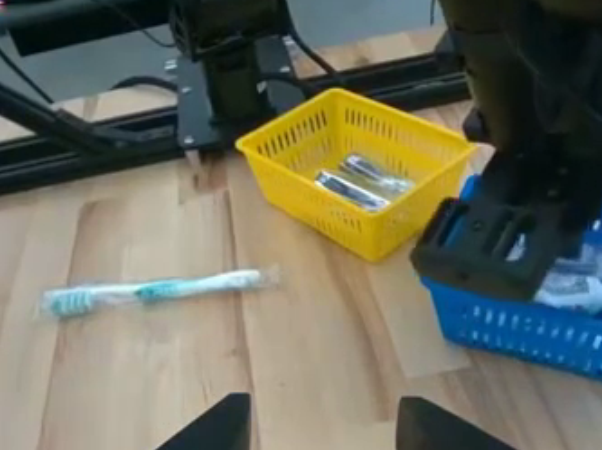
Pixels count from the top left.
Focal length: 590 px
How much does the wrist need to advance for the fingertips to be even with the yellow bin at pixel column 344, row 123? 432 millimeters
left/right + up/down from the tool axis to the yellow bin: Right by 42 millimeters; up by 32 millimeters
